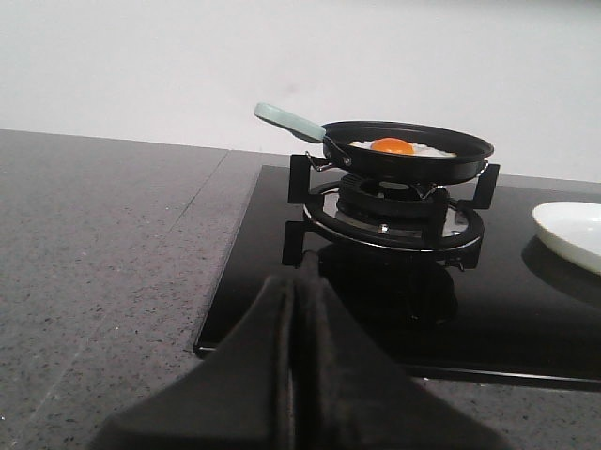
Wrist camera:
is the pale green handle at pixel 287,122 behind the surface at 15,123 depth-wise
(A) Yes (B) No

B

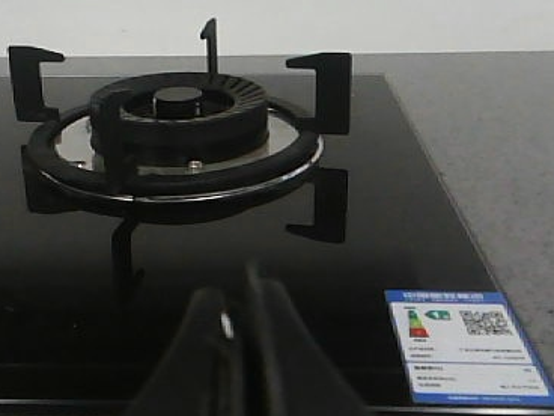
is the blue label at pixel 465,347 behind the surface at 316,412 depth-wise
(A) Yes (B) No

A

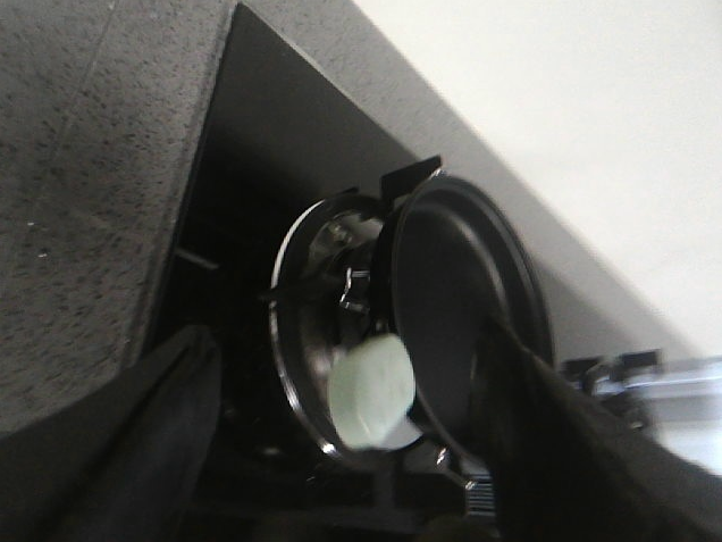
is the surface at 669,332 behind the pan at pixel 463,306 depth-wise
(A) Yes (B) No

A

